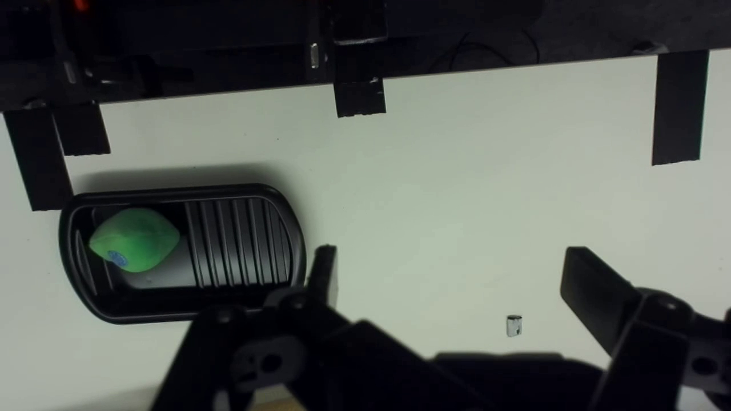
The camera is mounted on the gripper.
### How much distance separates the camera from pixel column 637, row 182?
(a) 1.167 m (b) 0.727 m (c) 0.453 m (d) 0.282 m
(c)

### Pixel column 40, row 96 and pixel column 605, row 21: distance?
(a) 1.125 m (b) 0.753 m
(a)

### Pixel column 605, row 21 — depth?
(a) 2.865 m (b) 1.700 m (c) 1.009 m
(c)

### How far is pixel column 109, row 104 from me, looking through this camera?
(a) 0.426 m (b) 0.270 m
(a)

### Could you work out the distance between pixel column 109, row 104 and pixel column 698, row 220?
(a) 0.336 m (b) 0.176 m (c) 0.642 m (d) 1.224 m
(c)

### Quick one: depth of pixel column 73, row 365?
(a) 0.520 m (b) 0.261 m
(a)

